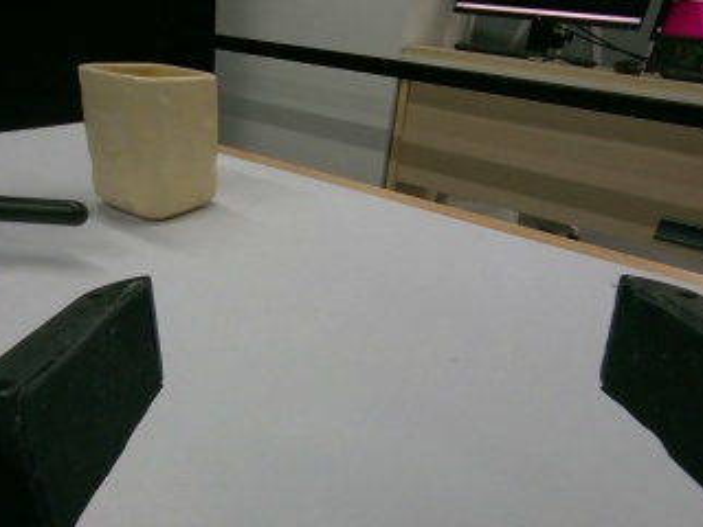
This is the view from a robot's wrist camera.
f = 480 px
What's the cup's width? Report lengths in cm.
The span of the cup from edge to edge is 9.8 centimeters.
